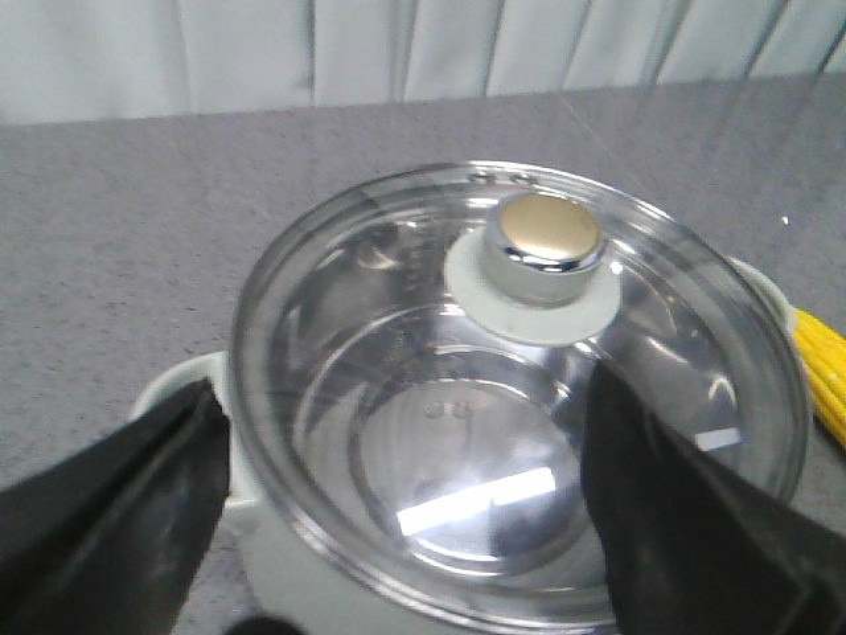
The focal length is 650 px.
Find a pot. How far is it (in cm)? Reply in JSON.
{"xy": [480, 291], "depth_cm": 24.7}
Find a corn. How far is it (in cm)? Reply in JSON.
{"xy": [821, 344], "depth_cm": 42.9}
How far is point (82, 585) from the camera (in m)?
0.071
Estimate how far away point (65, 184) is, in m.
0.536
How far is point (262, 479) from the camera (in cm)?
22.4
